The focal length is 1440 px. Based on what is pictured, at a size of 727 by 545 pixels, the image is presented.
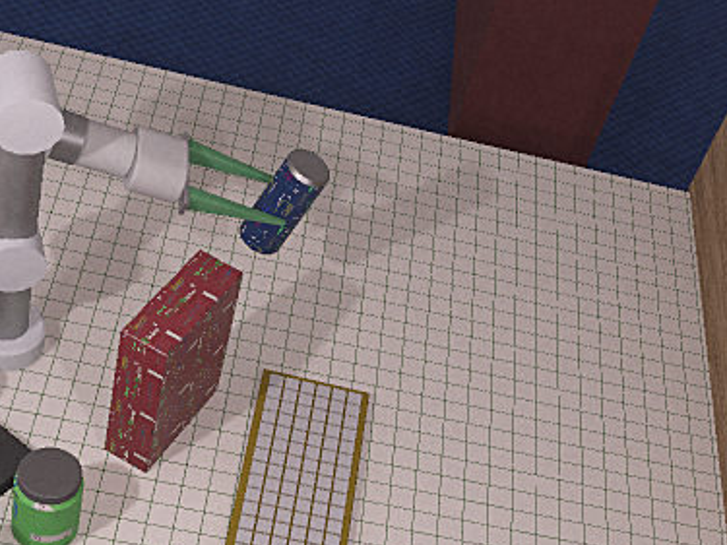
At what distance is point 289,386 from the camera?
1.70 metres

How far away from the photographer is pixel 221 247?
1.87 metres

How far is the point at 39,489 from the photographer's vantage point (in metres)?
1.43

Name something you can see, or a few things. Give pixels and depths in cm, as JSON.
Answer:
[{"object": "jar", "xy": [47, 499], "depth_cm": 142.8}, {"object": "box", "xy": [171, 359], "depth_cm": 147.6}]

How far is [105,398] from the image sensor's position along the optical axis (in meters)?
1.66

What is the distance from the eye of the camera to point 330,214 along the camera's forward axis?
1957mm

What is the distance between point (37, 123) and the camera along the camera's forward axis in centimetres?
141.0

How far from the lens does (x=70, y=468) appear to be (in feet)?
4.78

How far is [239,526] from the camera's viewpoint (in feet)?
5.09
